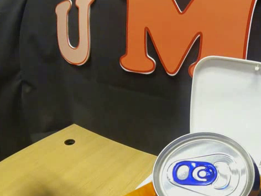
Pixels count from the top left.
| greater camera distance (the pop can at (206,177), the point at (258,77)) | The point at (258,77) |
| Euclidean distance the pop can at (206,177) to the point at (155,65) | 36 centimeters |
| depth to the point at (254,48) | 27 centimeters |
